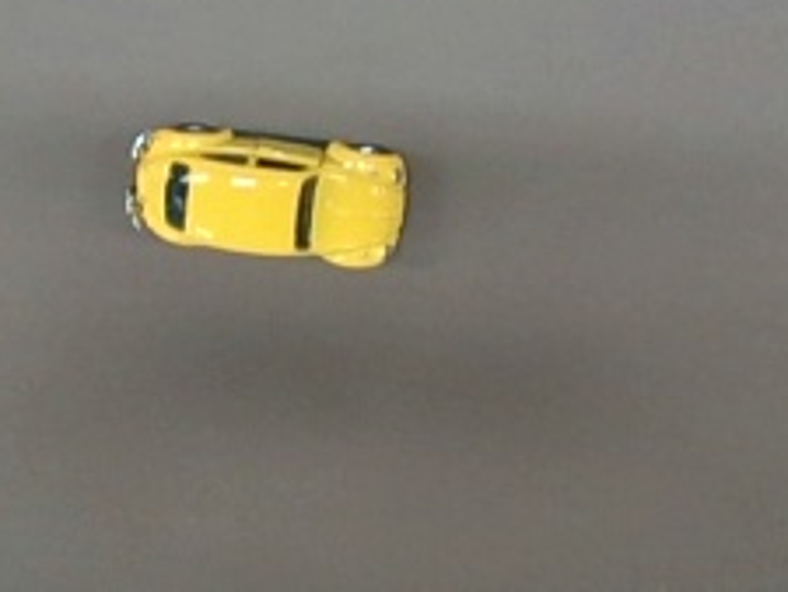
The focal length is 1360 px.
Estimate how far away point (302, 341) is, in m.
0.565
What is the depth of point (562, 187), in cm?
54.9
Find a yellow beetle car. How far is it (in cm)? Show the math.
Location: (211, 187)
Opposite edges: (131, 177), (405, 212)
Apparent size = √((405 - 131)² + (212 - 177)²) = 276 px
Physical size ≈ 10.8 cm
Depth = focal length · physical size / apparent size = 1360 · 10.8 / 276 = 53.2 cm
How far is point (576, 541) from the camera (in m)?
0.580
